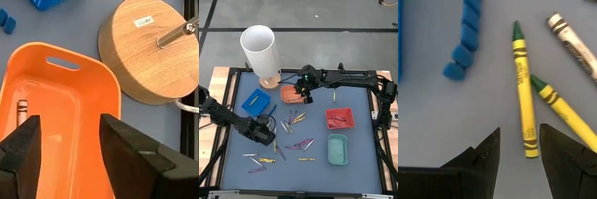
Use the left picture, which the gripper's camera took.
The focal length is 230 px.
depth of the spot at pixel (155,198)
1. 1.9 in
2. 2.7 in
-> 2.
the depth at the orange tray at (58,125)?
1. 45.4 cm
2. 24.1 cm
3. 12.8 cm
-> 2.
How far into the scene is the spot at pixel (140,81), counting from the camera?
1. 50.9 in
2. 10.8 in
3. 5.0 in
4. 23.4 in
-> 2.
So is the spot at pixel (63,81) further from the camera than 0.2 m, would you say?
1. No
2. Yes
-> 2.
